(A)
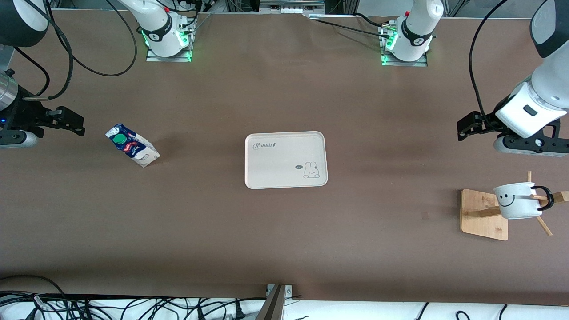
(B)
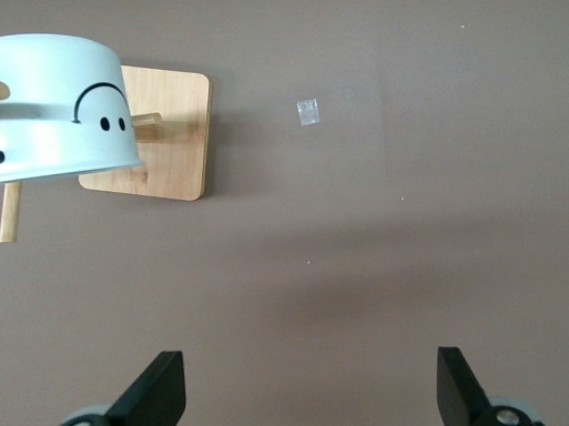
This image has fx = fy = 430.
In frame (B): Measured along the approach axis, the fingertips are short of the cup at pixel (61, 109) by 4.5 inches.
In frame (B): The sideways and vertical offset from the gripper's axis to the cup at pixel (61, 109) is 6.5 inches to the left and 4.2 inches up.
